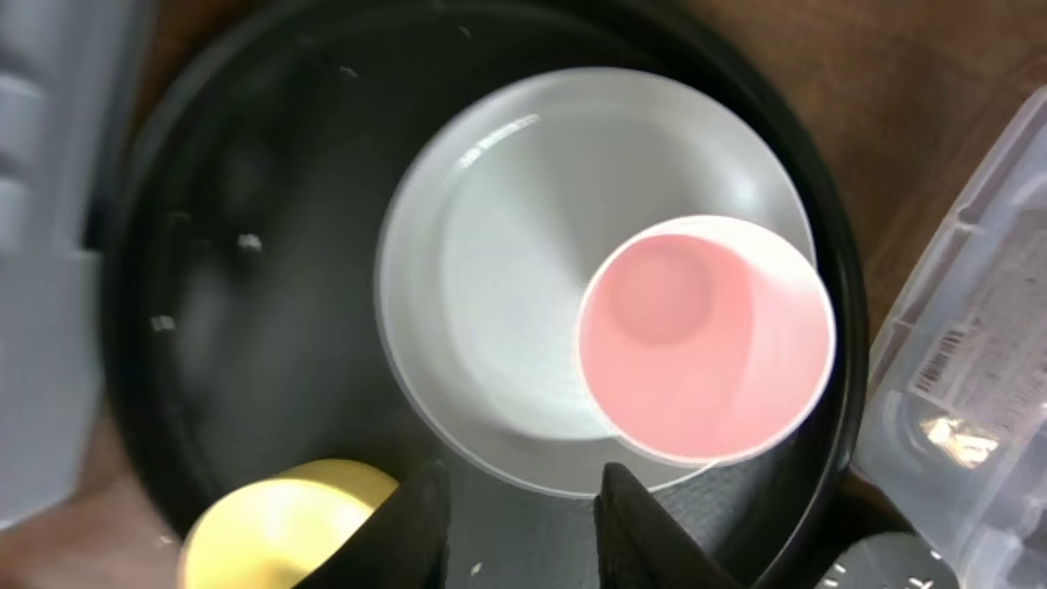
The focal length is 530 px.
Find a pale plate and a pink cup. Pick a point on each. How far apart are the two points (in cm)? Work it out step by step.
Pale plate: at (491, 262), depth: about 25.1 cm
Pink cup: at (704, 336), depth: about 23.7 cm
Difference across the image: about 10.1 cm
Depth difference = 25.1 - 23.7 = 1.4 cm
Distance = sqrt(difference across the image^2 + depth difference^2) = sqrt(10.1^2 + 1.4^2) = 10.2 cm
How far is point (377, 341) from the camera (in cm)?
26.7
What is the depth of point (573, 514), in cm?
26.9
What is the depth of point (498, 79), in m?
0.239
